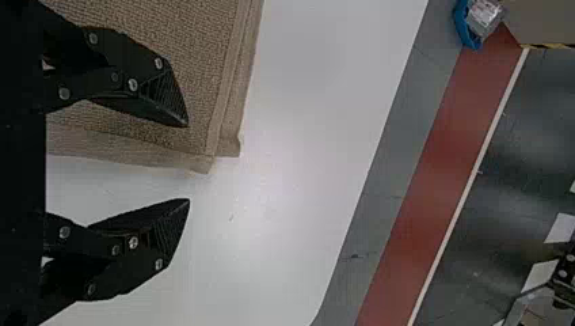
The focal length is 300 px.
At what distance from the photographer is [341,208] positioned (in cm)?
33.7

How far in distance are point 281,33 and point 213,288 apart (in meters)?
0.231

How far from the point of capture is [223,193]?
0.247m

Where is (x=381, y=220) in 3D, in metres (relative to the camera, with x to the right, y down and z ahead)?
(0.568, 0.372, 1.859)

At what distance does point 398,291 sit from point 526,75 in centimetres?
208.6

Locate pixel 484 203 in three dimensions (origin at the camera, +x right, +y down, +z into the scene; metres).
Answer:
(1.838, 0.393, 2.784)

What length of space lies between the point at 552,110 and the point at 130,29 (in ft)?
13.475

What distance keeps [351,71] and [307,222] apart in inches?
6.29

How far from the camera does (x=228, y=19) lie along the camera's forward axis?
0.649 feet

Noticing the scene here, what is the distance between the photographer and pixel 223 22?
196 millimetres

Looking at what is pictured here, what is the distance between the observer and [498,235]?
3.346 metres

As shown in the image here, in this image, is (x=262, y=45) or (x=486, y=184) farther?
(x=486, y=184)

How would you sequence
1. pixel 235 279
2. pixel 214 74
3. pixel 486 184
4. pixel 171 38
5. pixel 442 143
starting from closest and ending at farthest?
pixel 171 38, pixel 214 74, pixel 235 279, pixel 442 143, pixel 486 184

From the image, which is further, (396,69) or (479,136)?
(479,136)

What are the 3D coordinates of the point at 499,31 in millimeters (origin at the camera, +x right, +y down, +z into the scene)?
(1413, -882, 1982)

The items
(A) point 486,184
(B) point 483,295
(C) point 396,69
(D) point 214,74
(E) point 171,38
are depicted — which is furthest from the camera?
(B) point 483,295

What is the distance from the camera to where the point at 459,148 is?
2160 millimetres

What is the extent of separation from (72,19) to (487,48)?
2.402 meters

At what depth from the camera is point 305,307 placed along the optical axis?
356 millimetres

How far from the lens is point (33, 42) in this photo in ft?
0.326

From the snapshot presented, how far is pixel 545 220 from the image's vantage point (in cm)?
440.1

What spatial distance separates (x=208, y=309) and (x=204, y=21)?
24.5 centimetres

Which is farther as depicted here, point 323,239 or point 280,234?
point 323,239
